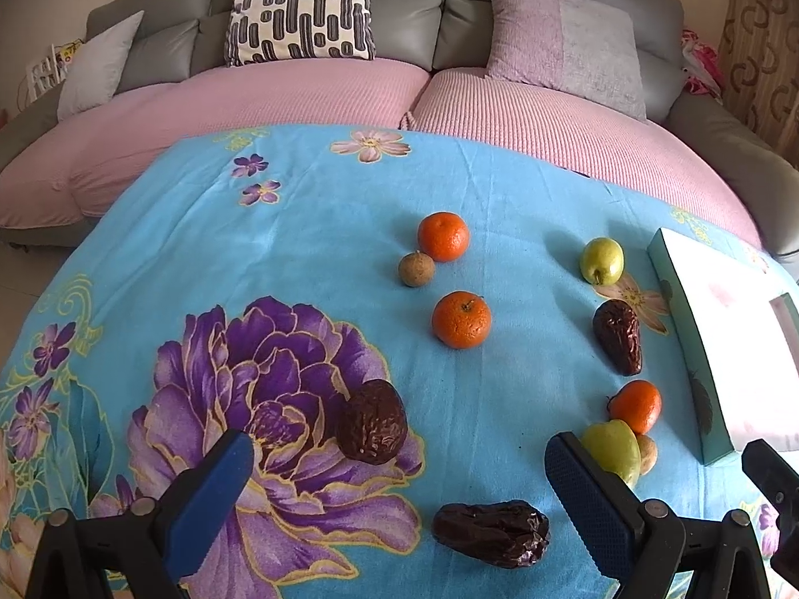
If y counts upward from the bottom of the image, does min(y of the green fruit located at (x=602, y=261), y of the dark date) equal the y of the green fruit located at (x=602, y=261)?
no

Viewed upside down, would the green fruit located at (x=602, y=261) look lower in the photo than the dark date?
yes

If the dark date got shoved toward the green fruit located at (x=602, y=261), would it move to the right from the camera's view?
yes

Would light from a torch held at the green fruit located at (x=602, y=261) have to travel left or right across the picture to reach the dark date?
left

